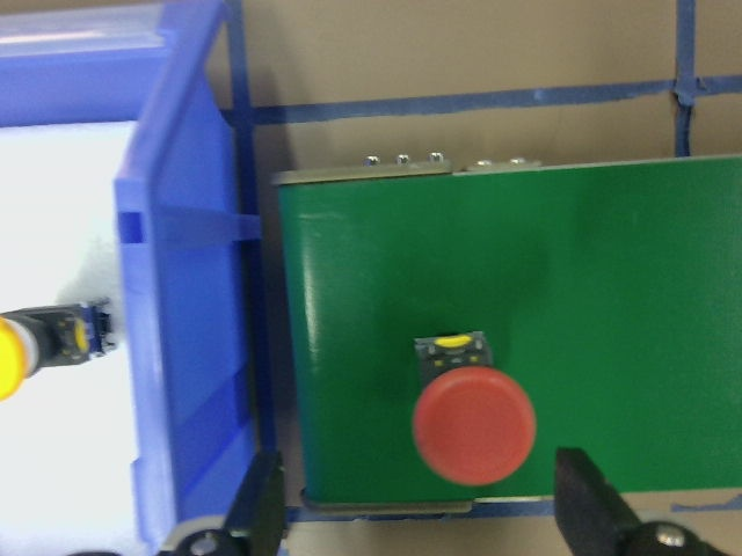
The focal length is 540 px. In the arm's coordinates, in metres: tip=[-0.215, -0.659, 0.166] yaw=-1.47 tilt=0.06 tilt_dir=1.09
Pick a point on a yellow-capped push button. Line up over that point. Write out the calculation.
Yellow-capped push button: pixel (14, 359)
Going straight down, the gripper lands at: (413, 426)
Offset right in the picture ≈ -0.173 m
Offset up in the picture ≈ 0.020 m
Picture right, in the arm's axes = (cos(yaw), sin(yaw)) = (cos(-1.47), sin(-1.47)) = (0.101, -0.995)
Picture up, in the arm's axes = (-sin(yaw), cos(yaw)) = (0.995, 0.101)
Move = offset right × picture right + offset up × picture up = -0.173 × (0.101, -0.995) + 0.020 × (0.995, 0.101) = (0.002, 0.174) m
New position = tip + move = (-0.215, -0.659) + (0.002, 0.174) = (-0.213, -0.485) m
Distance to move = √(0.002² + 0.174²) = 0.174 m
Lined up before moving (within 0.02 m)? 0.174 ≥ 0.02, so no
